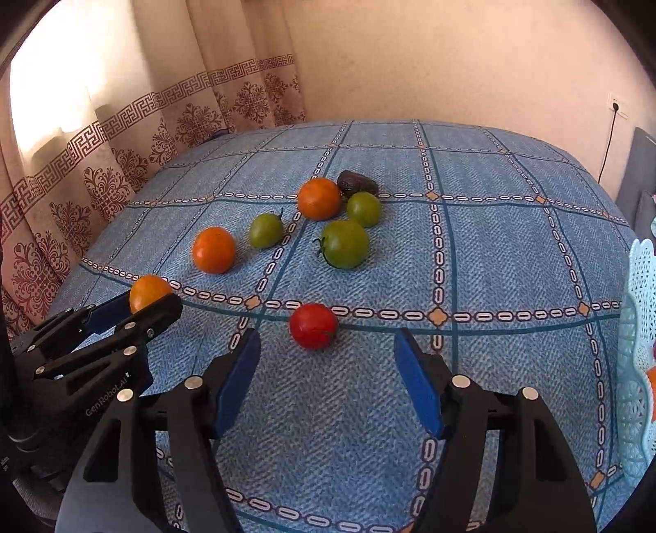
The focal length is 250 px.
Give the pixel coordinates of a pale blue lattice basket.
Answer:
(641,287)

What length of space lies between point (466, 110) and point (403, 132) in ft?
2.446

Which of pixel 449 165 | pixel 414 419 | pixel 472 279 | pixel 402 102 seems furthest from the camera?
pixel 402 102

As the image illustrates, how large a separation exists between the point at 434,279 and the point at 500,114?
1.059 meters

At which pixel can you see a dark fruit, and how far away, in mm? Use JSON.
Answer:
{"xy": [357, 183], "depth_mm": 210}

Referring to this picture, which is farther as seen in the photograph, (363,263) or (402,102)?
(402,102)

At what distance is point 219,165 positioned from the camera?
348 millimetres

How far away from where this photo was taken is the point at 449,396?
6.8cm

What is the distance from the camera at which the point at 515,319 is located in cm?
12.7

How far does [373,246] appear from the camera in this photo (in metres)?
0.193

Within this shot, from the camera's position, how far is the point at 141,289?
139mm

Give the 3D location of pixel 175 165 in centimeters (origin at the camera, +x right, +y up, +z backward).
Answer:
(-30.0, 20.9, -41.0)

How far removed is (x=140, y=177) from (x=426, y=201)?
1.945 feet

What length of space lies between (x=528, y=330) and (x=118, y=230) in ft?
1.613

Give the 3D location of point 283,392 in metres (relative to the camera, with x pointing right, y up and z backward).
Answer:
(-0.024, -0.071, -0.130)

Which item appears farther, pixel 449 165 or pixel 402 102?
pixel 402 102

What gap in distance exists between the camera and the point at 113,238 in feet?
0.915

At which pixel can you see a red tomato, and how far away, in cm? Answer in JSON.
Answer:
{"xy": [313, 325], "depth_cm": 13.3}

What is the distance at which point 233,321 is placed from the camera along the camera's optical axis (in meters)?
0.167

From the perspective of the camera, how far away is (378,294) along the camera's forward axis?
16.4 cm
